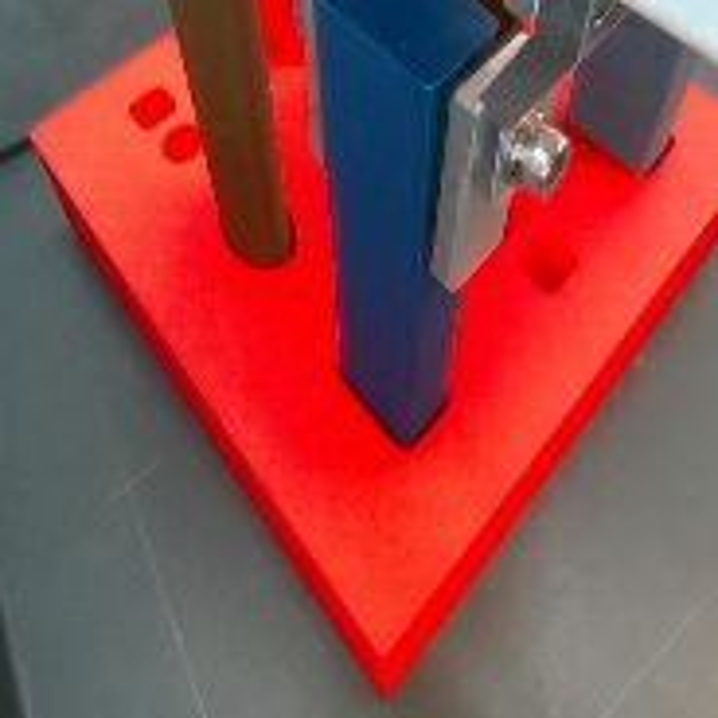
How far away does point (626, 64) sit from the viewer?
0.736 ft

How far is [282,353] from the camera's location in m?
0.216

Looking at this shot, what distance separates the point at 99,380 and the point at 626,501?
0.737 ft

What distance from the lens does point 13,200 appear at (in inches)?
12.44

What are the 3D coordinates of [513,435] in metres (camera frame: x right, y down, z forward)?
(0.050, 0.018, 0.200)

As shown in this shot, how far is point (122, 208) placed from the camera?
24.6 cm

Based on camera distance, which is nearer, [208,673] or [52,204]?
[208,673]

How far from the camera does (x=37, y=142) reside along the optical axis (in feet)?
0.873

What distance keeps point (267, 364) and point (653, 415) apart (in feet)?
0.533

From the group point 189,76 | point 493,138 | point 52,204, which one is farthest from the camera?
point 52,204

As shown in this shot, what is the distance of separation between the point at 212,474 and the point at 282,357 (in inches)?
2.36

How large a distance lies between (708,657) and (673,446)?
0.062 metres

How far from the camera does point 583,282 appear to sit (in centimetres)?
22.4

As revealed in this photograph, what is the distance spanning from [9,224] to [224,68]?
19.5 cm

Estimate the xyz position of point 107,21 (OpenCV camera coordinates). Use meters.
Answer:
(-0.142, -0.143, 0.335)

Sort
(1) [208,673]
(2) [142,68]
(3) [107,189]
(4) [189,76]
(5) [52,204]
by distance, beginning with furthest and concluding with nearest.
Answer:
(5) [52,204] → (2) [142,68] → (3) [107,189] → (1) [208,673] → (4) [189,76]

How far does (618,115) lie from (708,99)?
59 mm

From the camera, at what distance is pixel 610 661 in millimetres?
218

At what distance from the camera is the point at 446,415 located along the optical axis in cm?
20.4

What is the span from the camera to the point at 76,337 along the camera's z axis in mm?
280

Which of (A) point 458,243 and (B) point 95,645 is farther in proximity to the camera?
(B) point 95,645

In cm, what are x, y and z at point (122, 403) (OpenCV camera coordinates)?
(-10.2, 1.4, 26.5)

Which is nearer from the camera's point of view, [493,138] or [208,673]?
[493,138]
